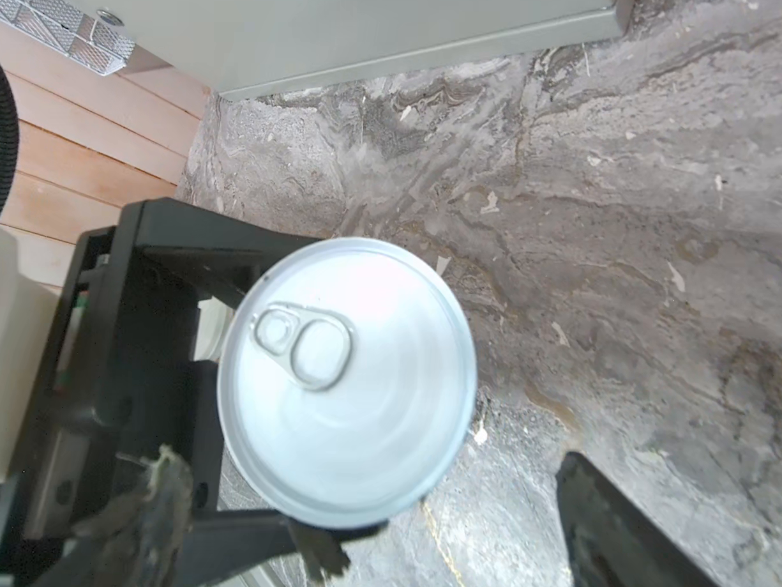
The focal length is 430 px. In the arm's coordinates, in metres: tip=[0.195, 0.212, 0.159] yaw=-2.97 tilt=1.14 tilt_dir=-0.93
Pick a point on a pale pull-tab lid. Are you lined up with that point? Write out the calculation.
Pale pull-tab lid: pixel (345, 382)
Going straight down, the gripper lands at: (418, 476)
Offset right in the picture ≈ -0.018 m
Offset up in the picture ≈ 0.022 m
Picture right, in the arm's axes = (cos(yaw), sin(yaw)) = (cos(-2.97), sin(-2.97)) = (-0.985, -0.171)
Picture up, in the arm's axes = (-sin(yaw), cos(yaw)) = (0.171, -0.985)
Move = offset right × picture right + offset up × picture up = -0.018 × (-0.985, -0.171) + 0.022 × (0.171, -0.985) = (0.021, -0.019) m
Goal = tip + move = (0.195, 0.212) + (0.021, -0.019) = (0.216, 0.193) m
Length of the move = √(0.021² + (-0.019)²) = 0.028 m
Lined up (within 0.02 m)? 0.028 ≥ 0.02, so no
